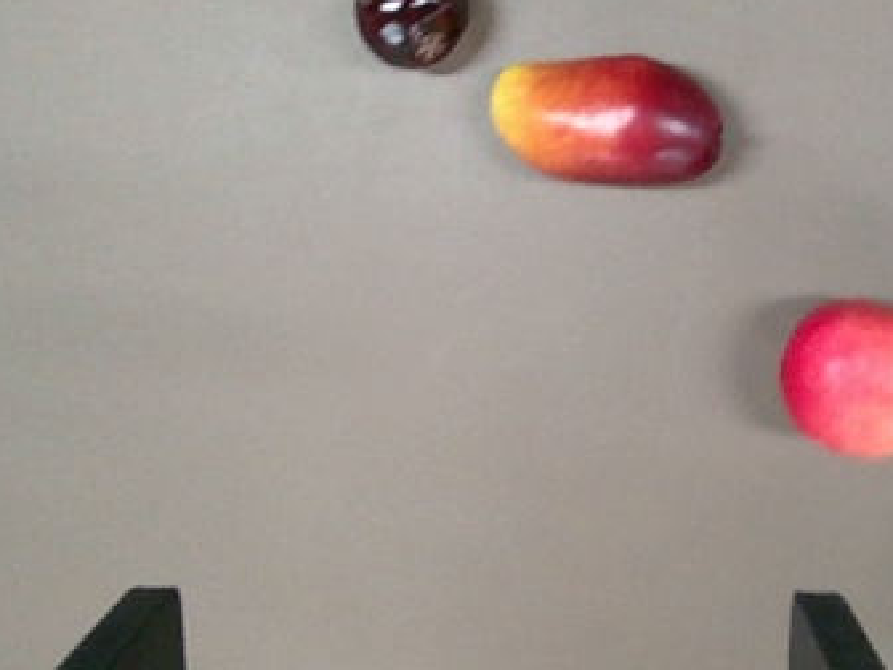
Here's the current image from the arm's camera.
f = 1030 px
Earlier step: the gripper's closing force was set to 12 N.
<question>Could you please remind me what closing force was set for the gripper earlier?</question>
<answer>The gripper's closing force was set to 12 N.</answer>
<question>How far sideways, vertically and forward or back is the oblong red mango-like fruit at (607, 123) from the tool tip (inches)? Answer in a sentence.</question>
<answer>The three-part move needed to put the fingertips on the oblong red mango-like fruit at (607, 123) is 1.5 inches right, 3.8 inches up and 14.0 inches forward.</answer>
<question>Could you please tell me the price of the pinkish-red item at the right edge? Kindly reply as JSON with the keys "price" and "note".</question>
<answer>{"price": null, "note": "Sorry, the price cannot be told from this photo."}</answer>
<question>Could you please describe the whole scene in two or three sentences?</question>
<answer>Three fruit-like objects rest on a plain greyish-beige surface: a dark round one at the top edge, an oblong red and yellow one near the upper right, and a pinkish-red round one cut off by the right edge. Two dark gripper fingers show at the bottom corners, and the rest of the surface is empty.</answer>
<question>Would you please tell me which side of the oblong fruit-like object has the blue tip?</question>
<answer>Its tip is yellow, not blue, on the left.</answer>
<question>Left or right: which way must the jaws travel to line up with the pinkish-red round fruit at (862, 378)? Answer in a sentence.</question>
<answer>For alignment with the pinkish-red round fruit at (862, 378), the direction of travel is right.</answer>
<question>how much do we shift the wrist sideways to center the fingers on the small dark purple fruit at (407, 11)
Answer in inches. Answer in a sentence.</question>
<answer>With respect to the gripper tips, the lateral displacement of the small dark purple fruit at (407, 11) is 2.5 inches left.</answer>
